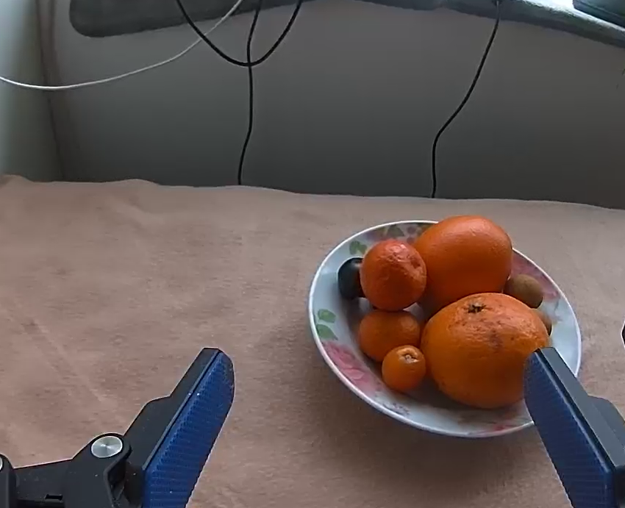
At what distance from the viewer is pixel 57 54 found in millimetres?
450

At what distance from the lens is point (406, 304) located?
0.256 m

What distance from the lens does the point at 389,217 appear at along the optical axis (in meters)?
0.395

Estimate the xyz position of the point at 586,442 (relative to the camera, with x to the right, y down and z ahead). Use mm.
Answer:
(52, 38, 71)

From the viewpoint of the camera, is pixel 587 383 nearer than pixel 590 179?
Yes

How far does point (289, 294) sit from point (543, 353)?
0.754 ft

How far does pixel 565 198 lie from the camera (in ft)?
1.953

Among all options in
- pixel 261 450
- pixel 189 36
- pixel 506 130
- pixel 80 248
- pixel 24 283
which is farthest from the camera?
pixel 506 130

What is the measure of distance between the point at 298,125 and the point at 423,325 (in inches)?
12.27

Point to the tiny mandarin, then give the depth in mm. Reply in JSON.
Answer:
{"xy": [403, 367], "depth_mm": 231}

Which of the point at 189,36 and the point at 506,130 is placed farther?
the point at 506,130

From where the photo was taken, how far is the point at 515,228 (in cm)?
39.6

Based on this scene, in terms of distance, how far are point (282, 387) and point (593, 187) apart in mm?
576

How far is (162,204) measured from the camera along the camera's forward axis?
38.5 centimetres

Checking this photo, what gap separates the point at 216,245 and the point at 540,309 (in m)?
0.247

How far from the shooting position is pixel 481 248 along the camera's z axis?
0.270 metres

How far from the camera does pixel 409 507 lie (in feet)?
0.670

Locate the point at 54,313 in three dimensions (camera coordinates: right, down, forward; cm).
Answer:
(-18.7, 4.4, 28.5)
